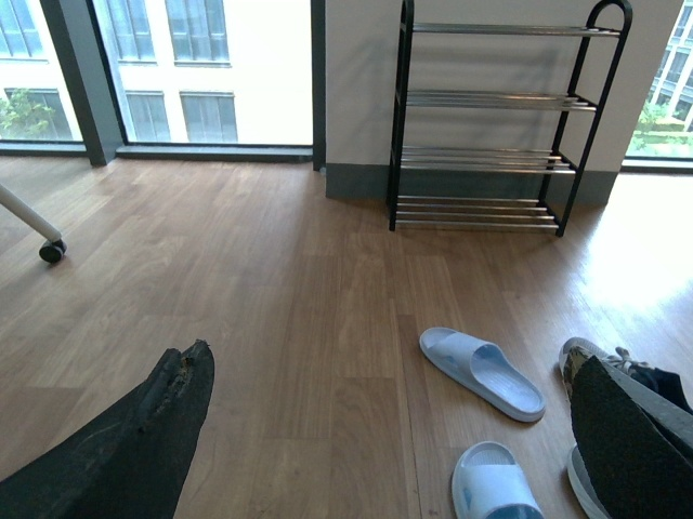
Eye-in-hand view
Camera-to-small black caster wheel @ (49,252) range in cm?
About 109.6 cm
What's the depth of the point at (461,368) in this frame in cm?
About 74.1 cm
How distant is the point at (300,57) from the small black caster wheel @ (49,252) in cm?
About 115.7 cm
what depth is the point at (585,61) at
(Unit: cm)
About 116.9 cm
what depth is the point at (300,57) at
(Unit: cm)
About 170.8 cm
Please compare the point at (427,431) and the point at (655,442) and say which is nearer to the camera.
The point at (655,442)
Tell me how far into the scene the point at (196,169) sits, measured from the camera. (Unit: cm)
About 167.1 cm
